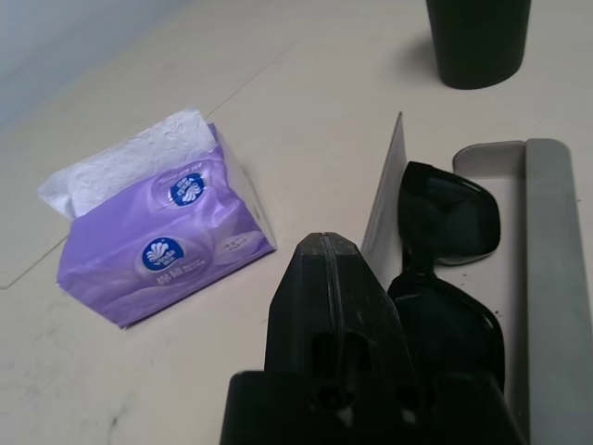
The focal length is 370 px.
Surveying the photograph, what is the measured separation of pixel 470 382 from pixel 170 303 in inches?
8.51

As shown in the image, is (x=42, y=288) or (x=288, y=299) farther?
(x=42, y=288)

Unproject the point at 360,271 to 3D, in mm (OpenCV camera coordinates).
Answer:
(16, 12, 92)

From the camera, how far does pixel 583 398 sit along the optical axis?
117 millimetres

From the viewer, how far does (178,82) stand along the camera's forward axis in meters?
0.54

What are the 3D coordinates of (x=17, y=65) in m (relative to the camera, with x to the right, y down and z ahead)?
(-0.848, -0.480, 1.097)

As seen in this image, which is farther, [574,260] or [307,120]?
[307,120]

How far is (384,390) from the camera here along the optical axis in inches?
2.41

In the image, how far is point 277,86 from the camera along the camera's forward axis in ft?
1.32

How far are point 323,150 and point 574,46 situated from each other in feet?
0.64

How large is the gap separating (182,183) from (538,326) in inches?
7.40

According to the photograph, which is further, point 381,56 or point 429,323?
point 381,56

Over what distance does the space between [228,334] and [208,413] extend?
0.04 meters

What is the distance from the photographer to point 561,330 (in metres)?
0.13

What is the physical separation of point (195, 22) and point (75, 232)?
66.3 centimetres

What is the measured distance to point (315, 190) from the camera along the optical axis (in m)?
0.27

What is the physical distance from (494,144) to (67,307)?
1.070ft

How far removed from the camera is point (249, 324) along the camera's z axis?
0.704ft

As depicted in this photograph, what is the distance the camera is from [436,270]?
0.19 metres

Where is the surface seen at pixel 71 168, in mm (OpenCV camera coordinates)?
(-141, -35, 227)

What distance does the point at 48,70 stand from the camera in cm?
115.3

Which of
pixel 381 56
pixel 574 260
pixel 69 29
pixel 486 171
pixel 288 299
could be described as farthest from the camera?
pixel 69 29

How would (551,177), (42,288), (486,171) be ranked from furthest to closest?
(42,288)
(486,171)
(551,177)
